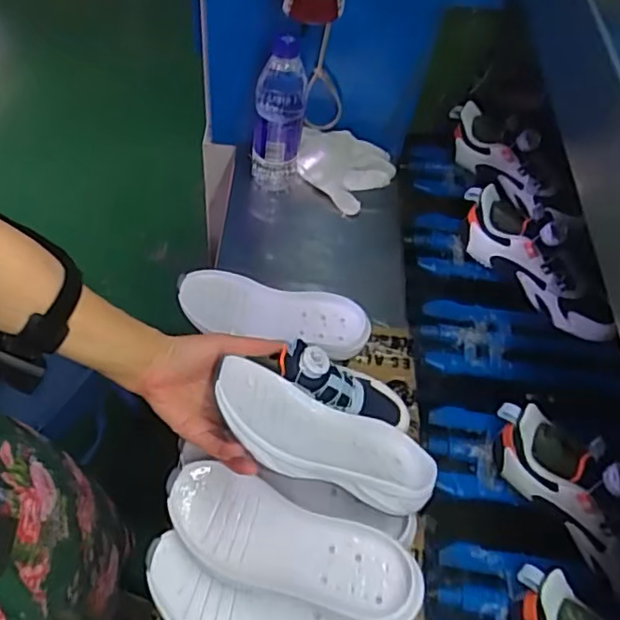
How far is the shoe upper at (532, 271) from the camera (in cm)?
72.2
